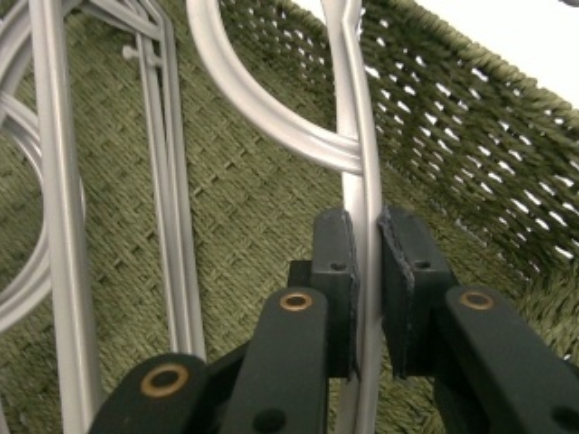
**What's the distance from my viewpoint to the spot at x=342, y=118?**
About 4.1 inches

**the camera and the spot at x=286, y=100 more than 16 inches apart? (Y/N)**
N

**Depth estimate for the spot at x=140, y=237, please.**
About 9.5 inches

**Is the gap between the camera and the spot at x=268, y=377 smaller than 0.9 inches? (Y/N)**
N

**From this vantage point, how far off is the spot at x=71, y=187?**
About 3.8 inches

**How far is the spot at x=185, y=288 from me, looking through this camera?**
About 8.9 inches

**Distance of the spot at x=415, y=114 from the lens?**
About 7.5 inches

